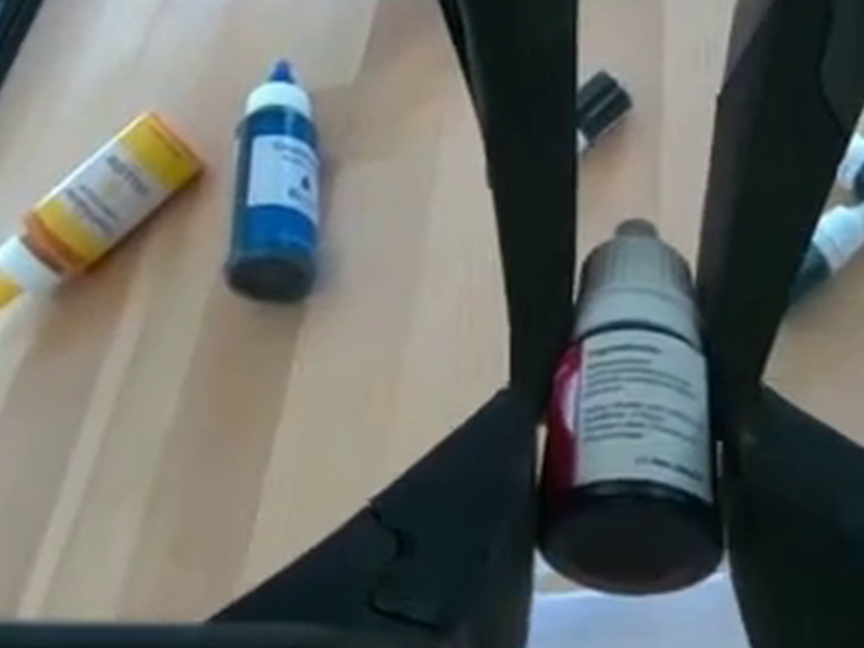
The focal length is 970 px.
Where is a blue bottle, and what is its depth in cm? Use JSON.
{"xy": [271, 184], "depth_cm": 38.5}
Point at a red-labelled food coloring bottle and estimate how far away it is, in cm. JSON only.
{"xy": [628, 406], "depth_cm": 9.9}
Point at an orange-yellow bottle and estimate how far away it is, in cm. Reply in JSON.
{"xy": [97, 202], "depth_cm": 42.6}
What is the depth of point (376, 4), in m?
0.478
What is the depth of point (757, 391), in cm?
10.3
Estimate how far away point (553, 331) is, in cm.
11.4
